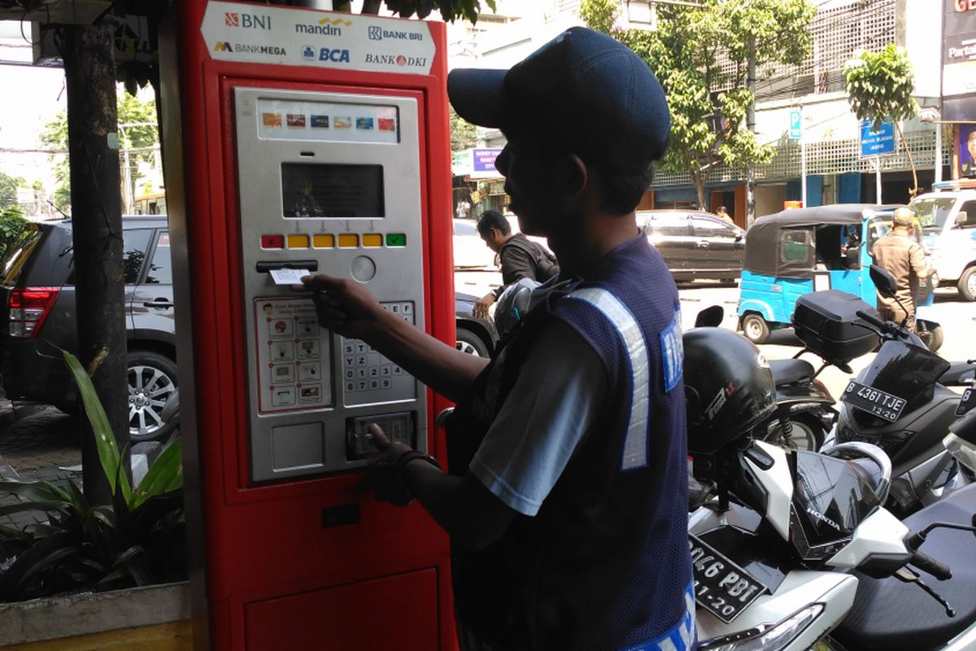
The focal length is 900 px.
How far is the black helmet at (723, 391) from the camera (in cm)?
205.1
